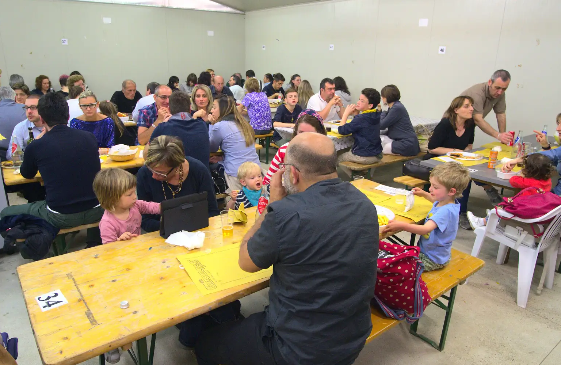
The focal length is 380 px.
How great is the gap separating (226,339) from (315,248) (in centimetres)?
73

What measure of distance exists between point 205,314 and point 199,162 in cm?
106

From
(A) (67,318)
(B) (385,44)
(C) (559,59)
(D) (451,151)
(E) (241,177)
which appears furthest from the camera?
(B) (385,44)

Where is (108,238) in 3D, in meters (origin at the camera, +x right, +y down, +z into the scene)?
(-1.05, 0.34, 2.32)

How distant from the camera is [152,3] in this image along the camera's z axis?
10.1 m

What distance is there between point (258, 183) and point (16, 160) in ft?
7.79

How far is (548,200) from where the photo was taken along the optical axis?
288 centimetres

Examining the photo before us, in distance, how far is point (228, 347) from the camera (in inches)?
70.7

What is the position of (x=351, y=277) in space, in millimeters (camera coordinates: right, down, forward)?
(284, 381, 1515)

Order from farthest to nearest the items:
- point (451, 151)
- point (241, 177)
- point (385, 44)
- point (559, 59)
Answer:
point (385, 44) > point (559, 59) > point (451, 151) > point (241, 177)

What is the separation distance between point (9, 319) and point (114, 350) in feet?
4.36

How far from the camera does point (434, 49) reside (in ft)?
23.3

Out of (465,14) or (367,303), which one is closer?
(367,303)

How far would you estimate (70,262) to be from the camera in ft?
6.14

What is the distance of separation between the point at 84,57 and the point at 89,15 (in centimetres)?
99

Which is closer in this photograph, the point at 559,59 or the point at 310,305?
the point at 310,305

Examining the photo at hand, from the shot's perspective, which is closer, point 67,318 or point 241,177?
point 67,318

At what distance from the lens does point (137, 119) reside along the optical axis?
547 centimetres

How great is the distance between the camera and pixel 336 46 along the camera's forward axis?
889 centimetres

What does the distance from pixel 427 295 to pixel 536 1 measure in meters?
5.89

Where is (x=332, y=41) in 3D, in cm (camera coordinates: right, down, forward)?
(122, -333, 898)

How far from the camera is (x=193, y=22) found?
35.0ft

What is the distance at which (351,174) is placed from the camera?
208 inches
